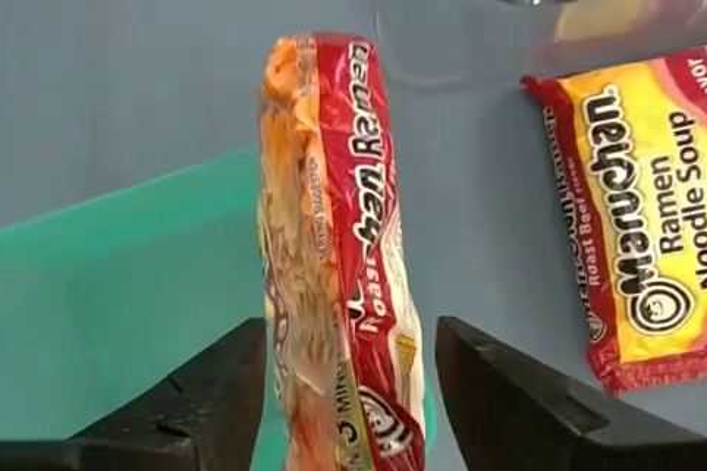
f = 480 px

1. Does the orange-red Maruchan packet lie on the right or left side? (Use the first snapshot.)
right
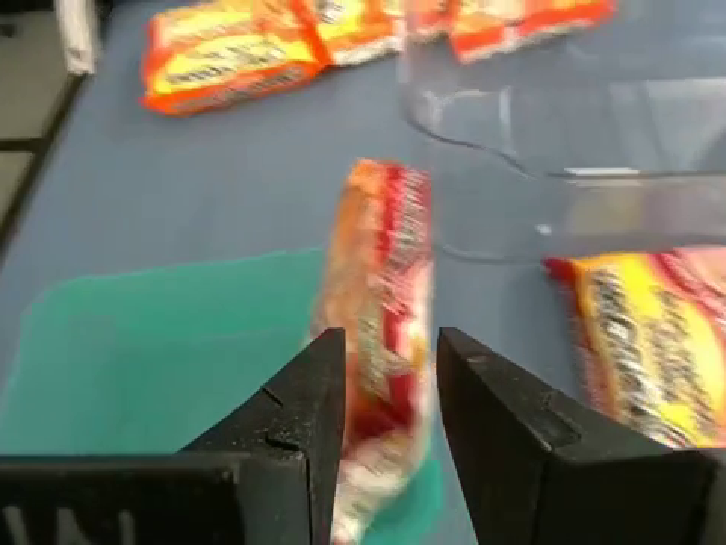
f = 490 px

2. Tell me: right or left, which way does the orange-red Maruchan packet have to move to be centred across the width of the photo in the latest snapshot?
left
